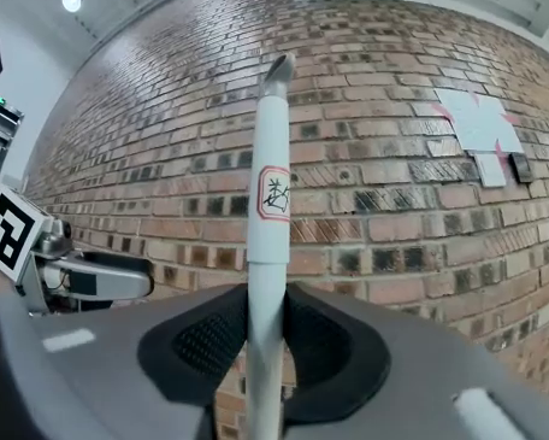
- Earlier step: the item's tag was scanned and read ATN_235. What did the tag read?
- The tag read ATN_235.
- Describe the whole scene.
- A slim white object with a red-bordered label is held between two black gripper fingers. Behind it is a brick wall with white sheets attached at the right. At the left there is part of a silver and black mechanical device and a black-and-white square marker.
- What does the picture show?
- A gripper with black fingers holds a slim white object with a metallic slanted tip in front of a brick wall.
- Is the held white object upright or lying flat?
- It is upright.
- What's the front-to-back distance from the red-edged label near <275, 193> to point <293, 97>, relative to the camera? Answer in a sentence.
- Measured from the camera, point <293, 97> sits behind the red-edged label near <275, 193> by 0.340 metres.
